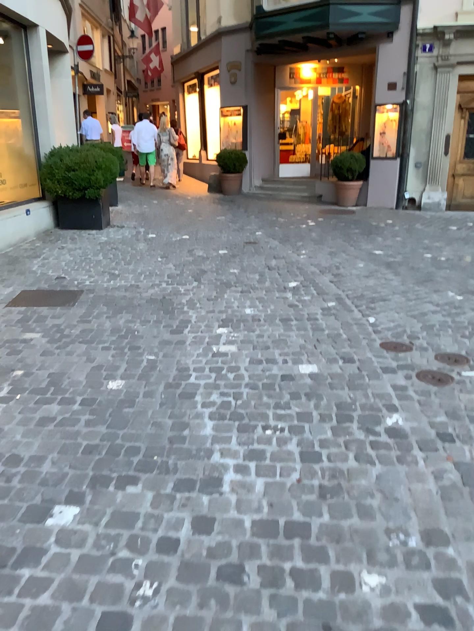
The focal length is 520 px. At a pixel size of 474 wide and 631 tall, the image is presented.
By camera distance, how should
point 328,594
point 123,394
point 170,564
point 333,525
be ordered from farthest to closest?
point 123,394 → point 333,525 → point 170,564 → point 328,594

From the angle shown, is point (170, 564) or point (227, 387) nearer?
point (170, 564)

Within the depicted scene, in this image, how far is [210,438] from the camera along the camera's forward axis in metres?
2.33

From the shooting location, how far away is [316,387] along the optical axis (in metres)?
2.81

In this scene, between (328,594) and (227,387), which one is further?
(227,387)

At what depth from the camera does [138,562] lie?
64.0 inches

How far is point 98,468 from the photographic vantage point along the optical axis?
82.4 inches

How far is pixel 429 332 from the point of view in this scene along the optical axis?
3607 mm

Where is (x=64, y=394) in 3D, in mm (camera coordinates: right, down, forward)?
(-887, 444, 2703)

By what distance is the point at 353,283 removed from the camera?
4.83 metres

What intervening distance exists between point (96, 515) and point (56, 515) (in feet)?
0.45

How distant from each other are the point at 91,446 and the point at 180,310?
1893 millimetres

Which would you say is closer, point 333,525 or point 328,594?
point 328,594

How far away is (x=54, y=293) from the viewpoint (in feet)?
14.5

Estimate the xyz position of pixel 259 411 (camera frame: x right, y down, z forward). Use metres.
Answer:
(0.11, 0.51, 2.56)

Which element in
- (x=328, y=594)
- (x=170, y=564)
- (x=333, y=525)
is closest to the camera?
(x=328, y=594)

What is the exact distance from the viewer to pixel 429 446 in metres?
2.26

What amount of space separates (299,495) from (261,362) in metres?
1.24

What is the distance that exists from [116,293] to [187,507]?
2849 mm

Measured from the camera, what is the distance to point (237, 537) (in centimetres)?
174

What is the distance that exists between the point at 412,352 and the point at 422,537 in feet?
5.51

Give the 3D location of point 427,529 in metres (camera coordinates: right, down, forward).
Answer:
(0.65, 0.75, 1.77)

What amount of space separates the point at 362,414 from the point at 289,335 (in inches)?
43.6
